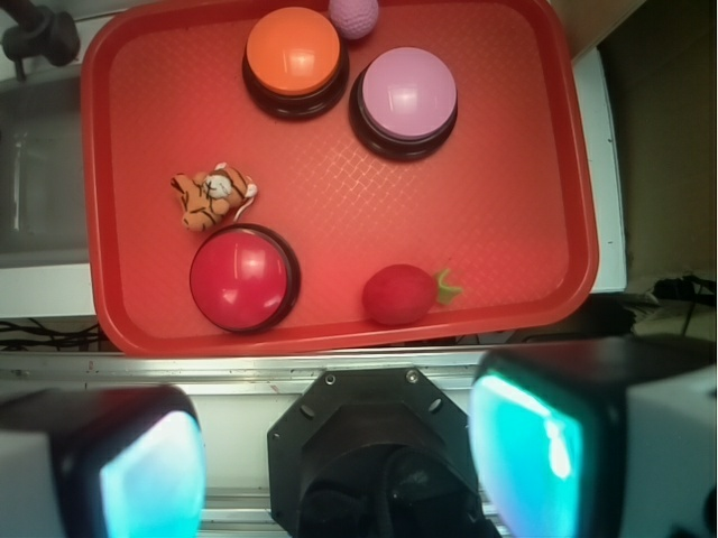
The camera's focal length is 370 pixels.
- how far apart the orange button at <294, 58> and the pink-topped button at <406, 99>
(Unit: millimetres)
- 86 millimetres
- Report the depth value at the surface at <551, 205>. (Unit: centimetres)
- 29.9 centimetres
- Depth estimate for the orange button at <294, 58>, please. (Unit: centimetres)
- 26.2 centimetres
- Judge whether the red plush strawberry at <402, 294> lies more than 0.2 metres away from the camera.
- Yes
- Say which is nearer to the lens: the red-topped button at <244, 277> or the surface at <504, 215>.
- The red-topped button at <244, 277>
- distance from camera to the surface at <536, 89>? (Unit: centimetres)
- 30.3 centimetres
